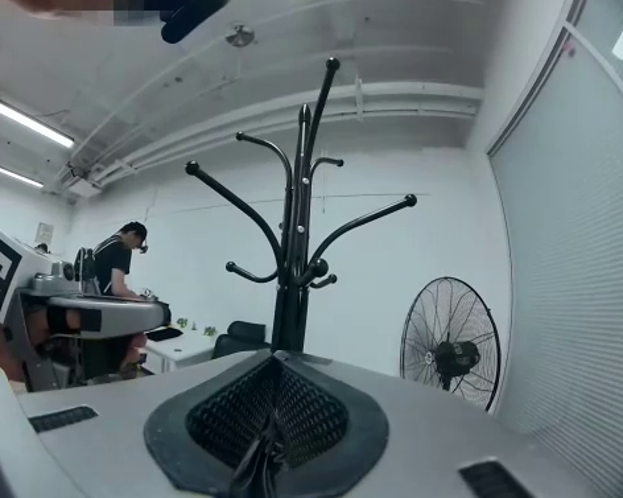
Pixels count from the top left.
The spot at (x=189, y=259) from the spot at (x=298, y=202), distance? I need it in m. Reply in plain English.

Best guess: 2.00 m.

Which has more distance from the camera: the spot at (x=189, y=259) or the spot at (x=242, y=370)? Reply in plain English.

I'd go with the spot at (x=189, y=259).

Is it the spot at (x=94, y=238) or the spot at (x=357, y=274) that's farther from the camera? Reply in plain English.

The spot at (x=94, y=238) lies farther out.

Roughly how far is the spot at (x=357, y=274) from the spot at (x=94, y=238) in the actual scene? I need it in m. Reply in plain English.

Estimated: 4.46 m.

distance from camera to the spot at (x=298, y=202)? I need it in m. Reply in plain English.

It's about 0.34 m away.

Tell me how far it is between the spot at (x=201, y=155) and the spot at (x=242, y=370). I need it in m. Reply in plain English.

Somewhere around 2.81 m.

